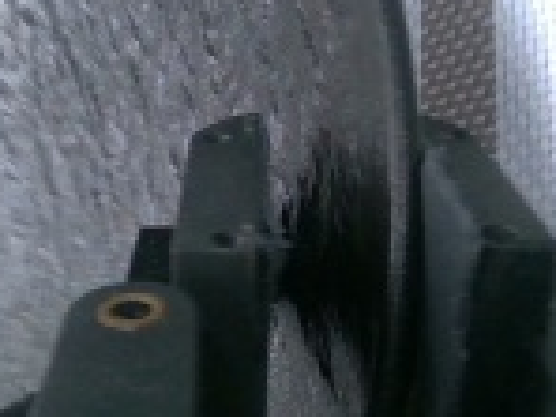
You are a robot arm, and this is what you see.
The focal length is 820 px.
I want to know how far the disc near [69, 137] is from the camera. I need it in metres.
Approximately 0.154 m.
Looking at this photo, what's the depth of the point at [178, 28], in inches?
The point at [178, 28] sits about 5.0 in away.
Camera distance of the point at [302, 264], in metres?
Somewhere near 0.091 m.
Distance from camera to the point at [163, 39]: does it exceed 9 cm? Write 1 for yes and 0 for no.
1
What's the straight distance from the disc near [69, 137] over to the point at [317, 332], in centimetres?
It's about 8.6 cm.
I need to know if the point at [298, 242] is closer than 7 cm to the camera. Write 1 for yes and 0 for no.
0
